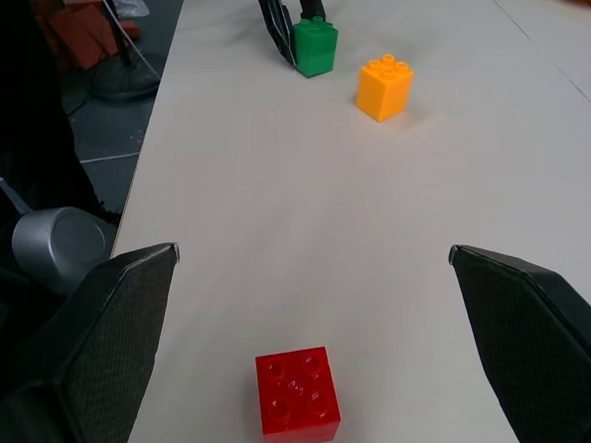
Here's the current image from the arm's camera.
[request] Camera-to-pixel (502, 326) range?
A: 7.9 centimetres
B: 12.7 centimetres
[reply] A: 7.9 centimetres
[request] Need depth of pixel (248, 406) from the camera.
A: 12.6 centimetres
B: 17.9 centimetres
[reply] B: 17.9 centimetres
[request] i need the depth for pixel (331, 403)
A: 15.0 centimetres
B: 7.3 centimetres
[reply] A: 15.0 centimetres
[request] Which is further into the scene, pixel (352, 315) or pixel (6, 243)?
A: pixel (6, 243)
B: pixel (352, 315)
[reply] A: pixel (6, 243)
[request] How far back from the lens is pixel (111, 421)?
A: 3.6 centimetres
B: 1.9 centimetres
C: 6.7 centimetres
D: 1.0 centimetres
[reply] C: 6.7 centimetres
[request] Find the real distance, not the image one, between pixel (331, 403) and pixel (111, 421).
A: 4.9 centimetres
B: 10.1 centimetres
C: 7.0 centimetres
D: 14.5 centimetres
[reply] B: 10.1 centimetres
